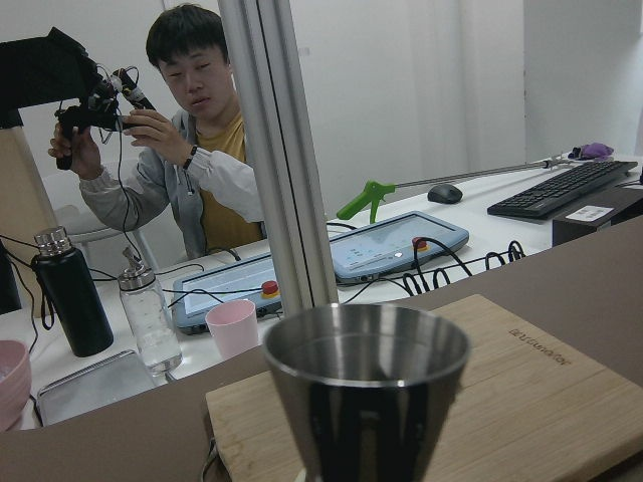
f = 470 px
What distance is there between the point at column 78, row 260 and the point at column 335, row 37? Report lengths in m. 2.07 meters
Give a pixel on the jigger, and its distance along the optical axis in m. column 366, row 387, 0.16 meters
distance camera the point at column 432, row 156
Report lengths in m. 2.79 meters
